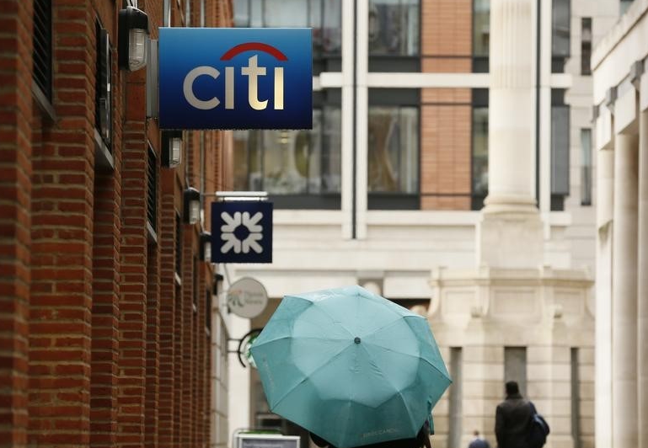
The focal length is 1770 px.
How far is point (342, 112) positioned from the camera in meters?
55.5

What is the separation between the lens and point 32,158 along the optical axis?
10472mm

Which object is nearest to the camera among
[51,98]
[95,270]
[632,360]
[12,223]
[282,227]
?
[12,223]

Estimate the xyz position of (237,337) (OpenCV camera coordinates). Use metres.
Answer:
(-2.65, 3.46, 54.10)

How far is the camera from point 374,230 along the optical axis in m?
55.1

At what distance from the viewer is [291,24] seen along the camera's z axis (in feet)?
187

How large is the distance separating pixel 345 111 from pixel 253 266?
5662mm

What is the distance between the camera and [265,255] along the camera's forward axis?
2664 centimetres

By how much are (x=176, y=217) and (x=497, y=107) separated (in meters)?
20.3

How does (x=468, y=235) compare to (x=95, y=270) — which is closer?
(x=95, y=270)

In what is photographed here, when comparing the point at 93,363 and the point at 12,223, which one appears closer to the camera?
the point at 12,223

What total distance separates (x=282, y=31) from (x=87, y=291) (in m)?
3.13

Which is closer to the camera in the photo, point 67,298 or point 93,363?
point 67,298

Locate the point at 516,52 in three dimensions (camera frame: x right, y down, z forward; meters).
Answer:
(4.36, -3.88, 40.02)

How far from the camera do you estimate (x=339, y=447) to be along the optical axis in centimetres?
1047

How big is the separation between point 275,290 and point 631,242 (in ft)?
86.7

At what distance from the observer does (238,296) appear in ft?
115

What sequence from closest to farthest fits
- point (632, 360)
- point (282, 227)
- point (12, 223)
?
point (12, 223) → point (632, 360) → point (282, 227)

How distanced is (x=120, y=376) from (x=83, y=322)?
15.2 feet

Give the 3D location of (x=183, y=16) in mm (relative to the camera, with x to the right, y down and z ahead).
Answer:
(-1877, -2771, 23626)

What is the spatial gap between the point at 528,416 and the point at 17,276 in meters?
13.0

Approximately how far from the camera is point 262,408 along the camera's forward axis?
56.4 meters

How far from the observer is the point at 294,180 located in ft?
183
